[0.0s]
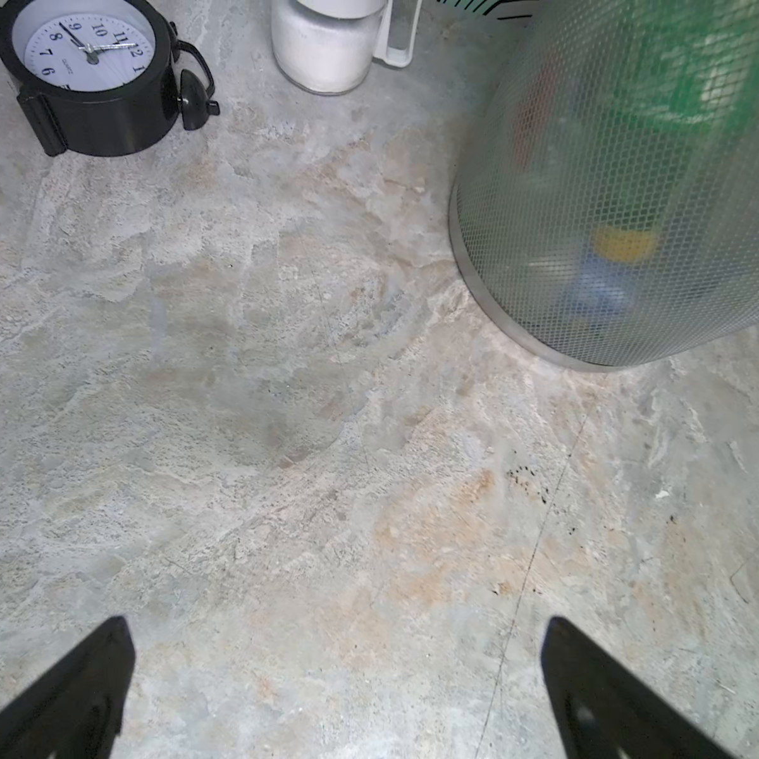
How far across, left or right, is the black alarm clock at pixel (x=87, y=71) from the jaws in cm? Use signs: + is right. -16.2
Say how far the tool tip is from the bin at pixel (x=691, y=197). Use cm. 20.8
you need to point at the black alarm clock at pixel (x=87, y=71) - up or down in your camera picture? up
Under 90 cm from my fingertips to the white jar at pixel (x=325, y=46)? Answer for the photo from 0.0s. Yes.
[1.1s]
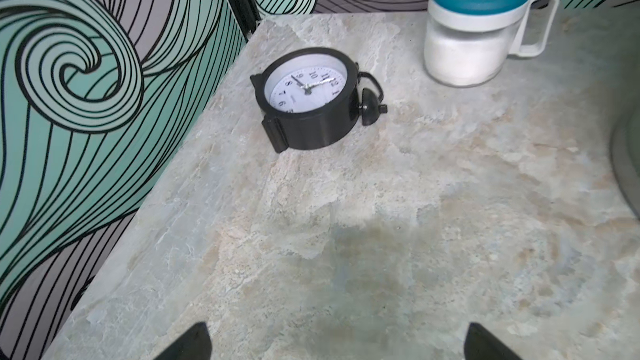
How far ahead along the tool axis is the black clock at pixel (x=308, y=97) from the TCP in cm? 21.1
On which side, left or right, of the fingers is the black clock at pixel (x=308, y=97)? left
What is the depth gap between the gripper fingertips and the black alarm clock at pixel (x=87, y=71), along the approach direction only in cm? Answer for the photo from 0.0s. 28.4
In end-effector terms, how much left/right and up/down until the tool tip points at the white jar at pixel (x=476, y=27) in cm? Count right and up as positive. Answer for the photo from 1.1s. (12.4, 9.5)
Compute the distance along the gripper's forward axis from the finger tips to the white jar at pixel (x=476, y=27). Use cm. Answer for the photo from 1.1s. 19.9
